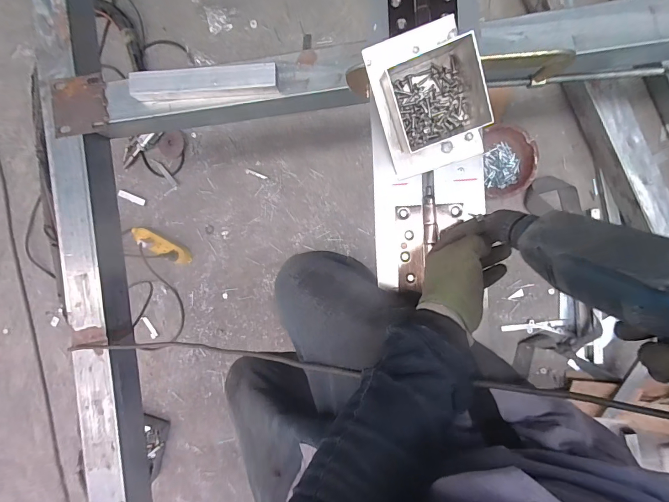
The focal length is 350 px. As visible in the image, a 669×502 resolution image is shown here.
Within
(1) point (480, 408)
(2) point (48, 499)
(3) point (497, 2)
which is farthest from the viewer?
(2) point (48, 499)

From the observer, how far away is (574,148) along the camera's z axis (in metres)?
1.042

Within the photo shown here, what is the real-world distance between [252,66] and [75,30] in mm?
418

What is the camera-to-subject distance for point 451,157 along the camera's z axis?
508 millimetres

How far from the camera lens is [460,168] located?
0.513 metres

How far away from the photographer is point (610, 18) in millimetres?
581

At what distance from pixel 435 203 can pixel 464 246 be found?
0.131 m

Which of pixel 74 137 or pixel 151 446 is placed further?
pixel 151 446

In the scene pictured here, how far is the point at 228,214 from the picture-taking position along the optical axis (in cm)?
118.8

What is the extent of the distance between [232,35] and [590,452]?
1.362 metres

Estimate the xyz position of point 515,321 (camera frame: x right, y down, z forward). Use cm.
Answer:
(55.3, 21.5, 108.5)

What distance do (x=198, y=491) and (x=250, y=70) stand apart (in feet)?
4.382

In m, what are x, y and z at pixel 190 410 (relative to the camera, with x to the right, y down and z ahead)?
(-0.497, 0.551, 1.225)

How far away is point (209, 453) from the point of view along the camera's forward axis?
1213 millimetres

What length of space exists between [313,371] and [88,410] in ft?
1.801

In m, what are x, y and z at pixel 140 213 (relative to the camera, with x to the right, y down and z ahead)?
(-0.674, -0.131, 1.228)

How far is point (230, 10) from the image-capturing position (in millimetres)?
1180

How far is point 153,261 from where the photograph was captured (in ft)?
3.898

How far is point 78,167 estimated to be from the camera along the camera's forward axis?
0.698m

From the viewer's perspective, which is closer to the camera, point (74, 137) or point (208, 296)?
point (74, 137)

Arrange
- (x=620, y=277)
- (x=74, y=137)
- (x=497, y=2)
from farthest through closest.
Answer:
(x=497, y=2) → (x=74, y=137) → (x=620, y=277)

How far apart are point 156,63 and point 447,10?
105.7 cm

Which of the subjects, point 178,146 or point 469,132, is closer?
point 469,132
